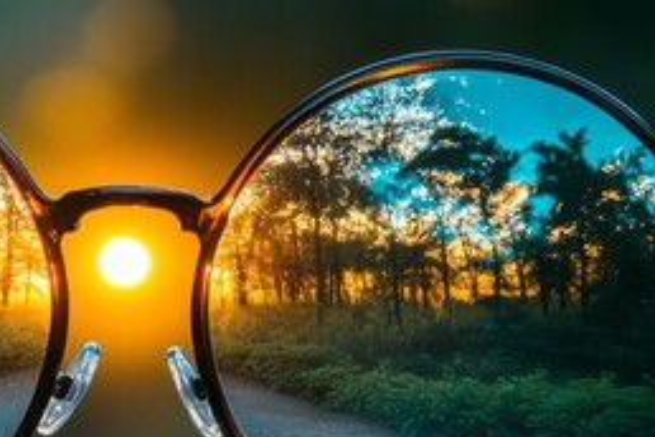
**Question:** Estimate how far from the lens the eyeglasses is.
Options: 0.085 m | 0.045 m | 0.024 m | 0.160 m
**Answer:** 0.160 m

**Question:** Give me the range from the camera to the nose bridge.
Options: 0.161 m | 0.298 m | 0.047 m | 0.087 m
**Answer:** 0.161 m

